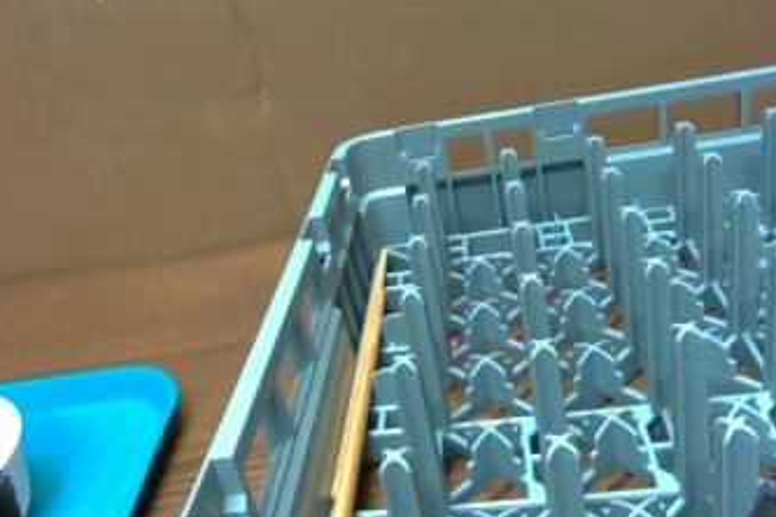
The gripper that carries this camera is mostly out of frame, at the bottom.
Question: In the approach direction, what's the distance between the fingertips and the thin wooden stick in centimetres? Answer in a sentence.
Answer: I'd say 21.0cm.

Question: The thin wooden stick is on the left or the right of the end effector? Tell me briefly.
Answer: Left, I think.

